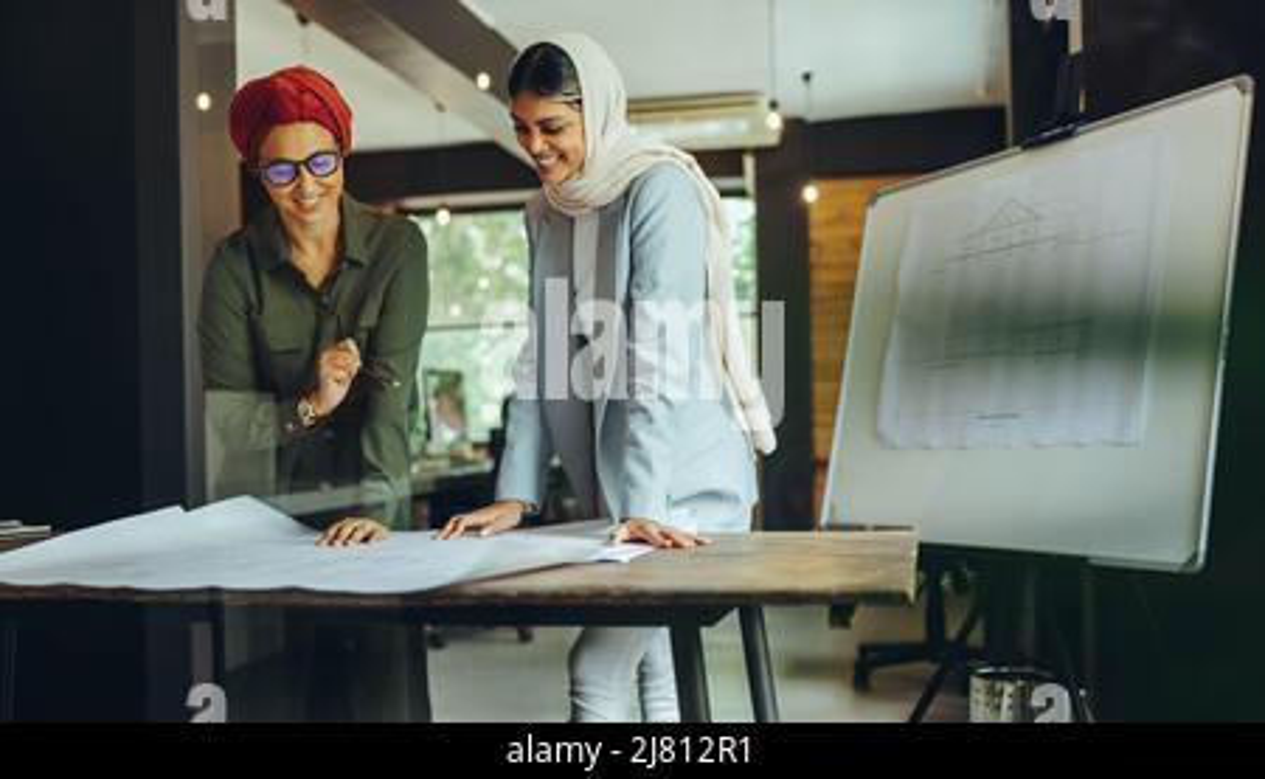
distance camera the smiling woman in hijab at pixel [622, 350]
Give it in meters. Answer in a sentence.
The camera is 2.77 m from the smiling woman in hijab at pixel [622, 350].

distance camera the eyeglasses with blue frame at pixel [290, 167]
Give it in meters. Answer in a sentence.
The camera is 3.00 m from the eyeglasses with blue frame at pixel [290, 167].

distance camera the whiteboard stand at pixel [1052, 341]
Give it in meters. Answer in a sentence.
The camera is 2.83 m from the whiteboard stand at pixel [1052, 341].

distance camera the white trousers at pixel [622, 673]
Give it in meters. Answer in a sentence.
The camera is 2.74 m from the white trousers at pixel [622, 673].

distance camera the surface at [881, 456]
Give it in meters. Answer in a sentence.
The camera is 3.06 m from the surface at [881, 456].

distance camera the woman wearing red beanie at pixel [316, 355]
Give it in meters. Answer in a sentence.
The camera is 3.00 m from the woman wearing red beanie at pixel [316, 355].

